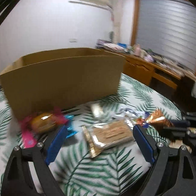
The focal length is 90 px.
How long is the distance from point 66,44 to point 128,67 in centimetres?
138.9

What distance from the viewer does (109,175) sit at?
4.05 inches

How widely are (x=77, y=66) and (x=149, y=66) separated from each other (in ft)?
4.454

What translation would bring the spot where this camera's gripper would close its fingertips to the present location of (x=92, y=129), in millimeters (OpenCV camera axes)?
(-13, 19, 28)

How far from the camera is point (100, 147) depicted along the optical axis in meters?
0.133

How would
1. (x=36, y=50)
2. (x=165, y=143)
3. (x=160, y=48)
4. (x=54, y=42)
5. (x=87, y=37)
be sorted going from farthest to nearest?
(x=87, y=37)
(x=54, y=42)
(x=36, y=50)
(x=160, y=48)
(x=165, y=143)

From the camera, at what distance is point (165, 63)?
1.232 m

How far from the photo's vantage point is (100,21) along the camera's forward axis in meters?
1.724

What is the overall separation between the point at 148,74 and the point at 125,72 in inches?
18.46

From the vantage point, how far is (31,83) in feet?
0.439

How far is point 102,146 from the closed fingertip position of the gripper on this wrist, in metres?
0.040

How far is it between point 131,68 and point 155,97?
130.7cm

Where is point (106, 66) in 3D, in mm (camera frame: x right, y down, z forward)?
(20, -76, 212)

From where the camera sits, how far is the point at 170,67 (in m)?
1.183

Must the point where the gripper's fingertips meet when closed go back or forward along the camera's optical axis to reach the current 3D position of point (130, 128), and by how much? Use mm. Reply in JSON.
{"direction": "forward", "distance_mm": 36}

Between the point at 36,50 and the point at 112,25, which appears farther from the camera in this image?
the point at 112,25

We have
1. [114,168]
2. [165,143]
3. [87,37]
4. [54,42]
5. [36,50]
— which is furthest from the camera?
[87,37]

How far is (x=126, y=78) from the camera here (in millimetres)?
427

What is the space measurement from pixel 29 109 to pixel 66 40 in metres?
2.028

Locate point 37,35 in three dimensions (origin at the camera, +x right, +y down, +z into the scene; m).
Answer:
(-1.187, -1.216, 1.200)

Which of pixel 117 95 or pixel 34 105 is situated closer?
pixel 34 105

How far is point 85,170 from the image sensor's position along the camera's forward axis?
109mm

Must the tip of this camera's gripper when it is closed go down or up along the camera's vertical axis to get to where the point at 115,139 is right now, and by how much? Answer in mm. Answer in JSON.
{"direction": "down", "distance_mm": 33}

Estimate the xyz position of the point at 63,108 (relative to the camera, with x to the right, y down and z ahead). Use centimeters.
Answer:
(-8.4, 2.6, 21.2)

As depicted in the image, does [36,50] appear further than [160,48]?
Yes

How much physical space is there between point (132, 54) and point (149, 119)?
185.5cm

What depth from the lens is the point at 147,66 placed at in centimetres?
120.5
